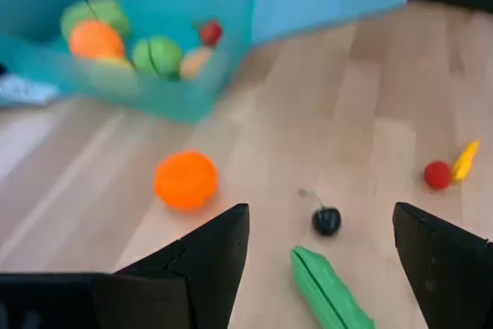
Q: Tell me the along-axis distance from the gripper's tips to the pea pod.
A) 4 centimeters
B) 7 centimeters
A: B
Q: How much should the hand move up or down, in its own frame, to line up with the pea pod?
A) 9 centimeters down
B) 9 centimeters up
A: A
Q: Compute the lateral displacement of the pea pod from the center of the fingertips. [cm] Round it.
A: 2 centimeters right.
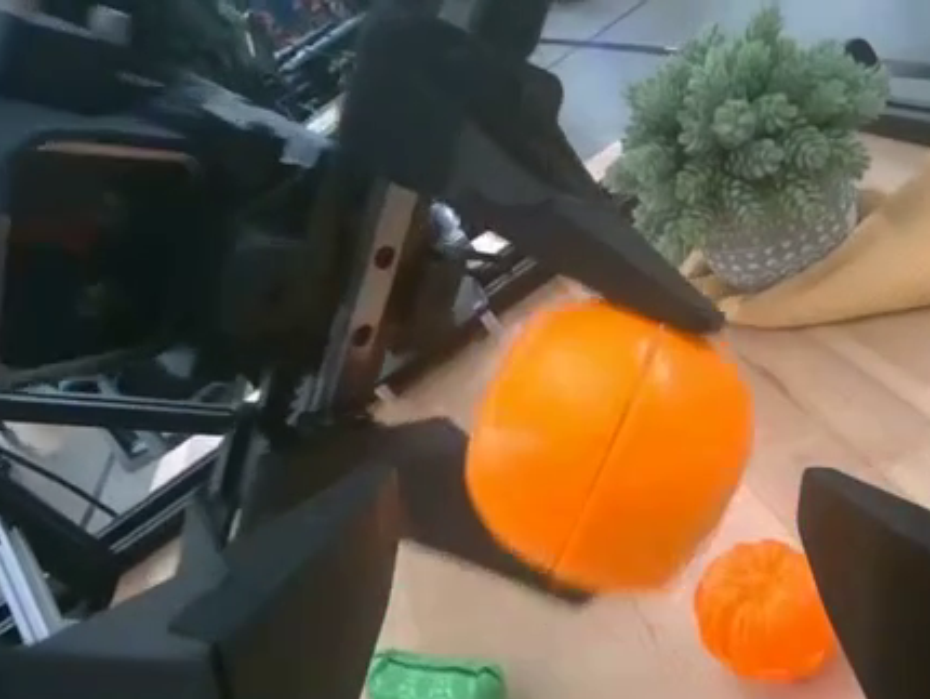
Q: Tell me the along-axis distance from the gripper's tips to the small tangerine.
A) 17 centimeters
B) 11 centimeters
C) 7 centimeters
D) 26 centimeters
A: B
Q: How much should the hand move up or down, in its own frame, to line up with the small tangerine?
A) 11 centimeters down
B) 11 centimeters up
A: A
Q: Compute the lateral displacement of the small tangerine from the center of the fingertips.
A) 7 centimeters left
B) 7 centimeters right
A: B
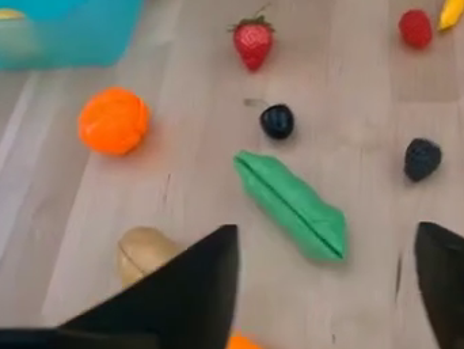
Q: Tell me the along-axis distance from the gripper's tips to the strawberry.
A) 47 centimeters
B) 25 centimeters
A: B
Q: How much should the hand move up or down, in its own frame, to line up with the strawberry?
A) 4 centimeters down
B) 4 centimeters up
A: B
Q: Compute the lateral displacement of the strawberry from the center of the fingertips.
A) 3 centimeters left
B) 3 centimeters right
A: A
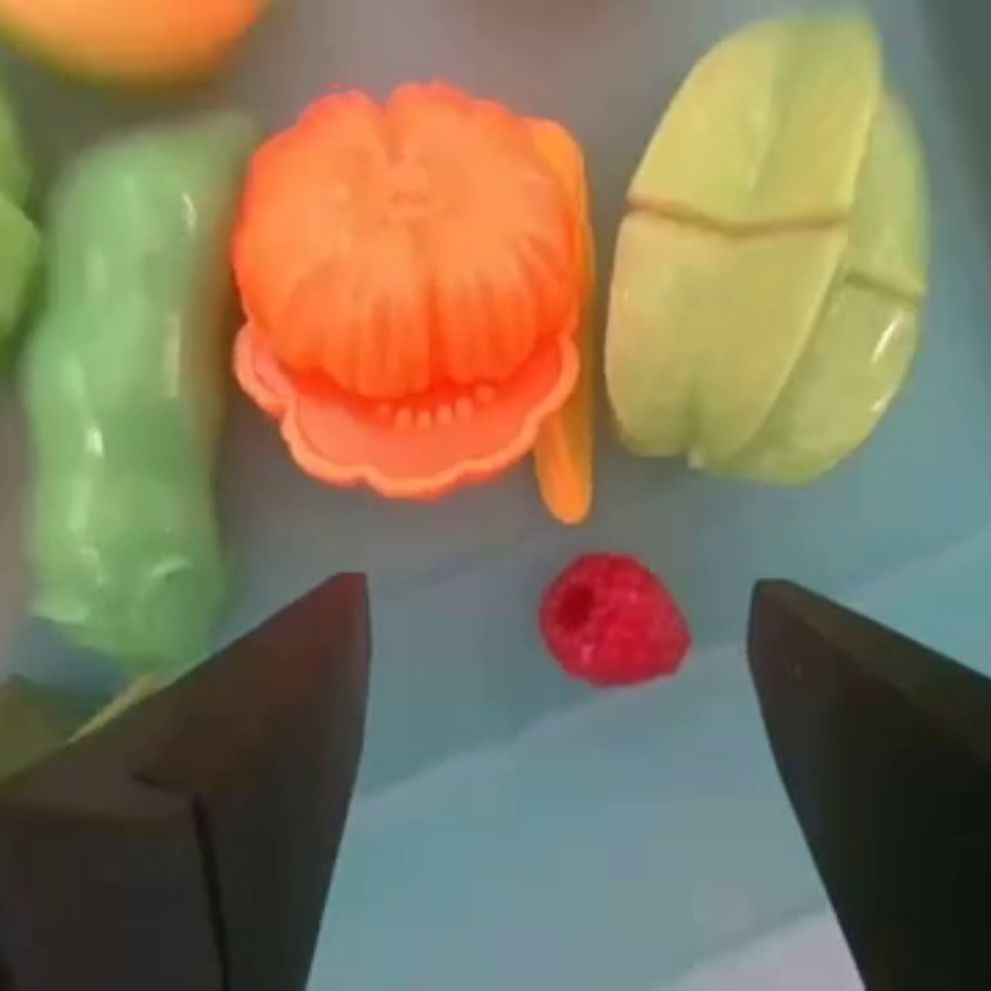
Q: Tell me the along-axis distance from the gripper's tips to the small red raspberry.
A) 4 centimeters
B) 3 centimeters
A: A
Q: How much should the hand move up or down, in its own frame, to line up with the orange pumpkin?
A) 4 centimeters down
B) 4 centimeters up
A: B
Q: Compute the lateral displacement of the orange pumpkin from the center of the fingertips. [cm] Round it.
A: 2 centimeters left.
